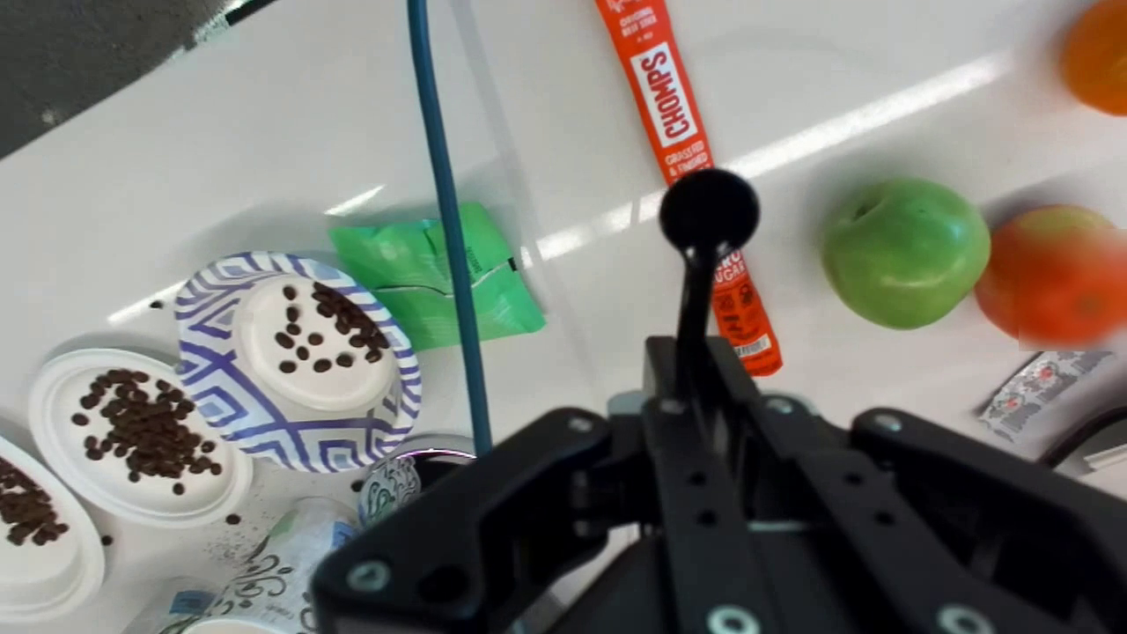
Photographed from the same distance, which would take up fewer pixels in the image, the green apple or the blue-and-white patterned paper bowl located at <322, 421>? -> the green apple
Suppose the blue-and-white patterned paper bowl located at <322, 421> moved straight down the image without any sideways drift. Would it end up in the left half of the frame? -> yes
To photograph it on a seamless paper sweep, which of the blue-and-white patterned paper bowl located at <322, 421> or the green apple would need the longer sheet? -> the blue-and-white patterned paper bowl
